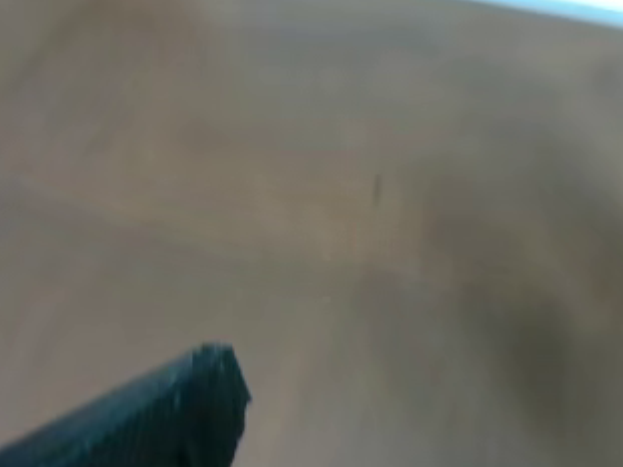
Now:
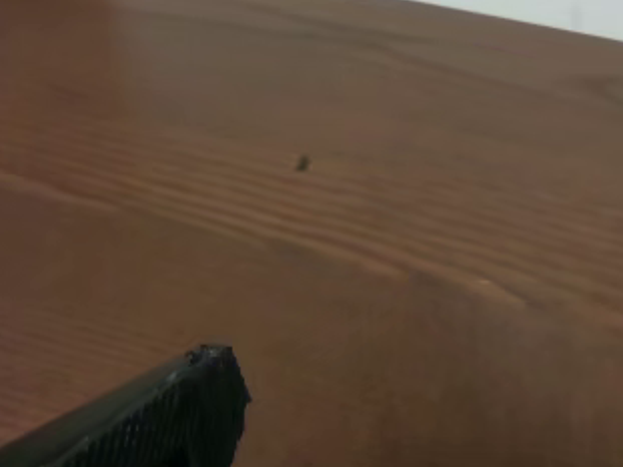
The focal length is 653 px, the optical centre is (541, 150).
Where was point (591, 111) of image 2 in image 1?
[598, 107]
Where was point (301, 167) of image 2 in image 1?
[376, 194]
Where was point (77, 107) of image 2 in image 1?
[208, 144]
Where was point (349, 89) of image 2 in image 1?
[403, 102]
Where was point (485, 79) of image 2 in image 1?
[511, 78]
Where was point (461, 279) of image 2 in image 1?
[498, 288]
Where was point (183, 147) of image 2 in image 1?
[292, 179]
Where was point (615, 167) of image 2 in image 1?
[613, 171]
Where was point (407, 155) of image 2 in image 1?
[454, 172]
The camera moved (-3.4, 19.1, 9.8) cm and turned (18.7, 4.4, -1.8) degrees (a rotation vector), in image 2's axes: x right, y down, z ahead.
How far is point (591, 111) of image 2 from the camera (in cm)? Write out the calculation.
Match in image 1: (598, 107)
Lens distortion: small
Corrected for the turn = (598, 107) rotated by (-18.7, -4.4, 1.8) degrees = (546, 325)
Disparity in y = 325 − 111 = 214 px
Pixels from centre = 325 − 150 = 175 px
Depth = (focal length × move down − pixels from centre × move ahead) ÷ disparity = (653 × 19.1 − 175 × 9.8) ÷ 214 = (12472.3 − 1715) ÷ 214 = 10757.3 ÷ 214 = 50.3 cm
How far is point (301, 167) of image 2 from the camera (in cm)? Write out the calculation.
Match in image 1: (376, 194)
Lens distortion: small
Corrected for the turn = (376, 194) rotated by (-18.7, -4.4, 1.8) degrees = (300, 418)
Disparity in y = 418 − 167 = 251 px
Pixels from centre = 418 − 150 = 268 px
Depth = (focal length × move down − pixels from centre × move ahead) ÷ disparity = (653 × 19.1 − 268 × 9.8) ÷ 251 = (12472.3 − 2626.4) ÷ 251 = 9845.9 ÷ 251 = 39.2 cm
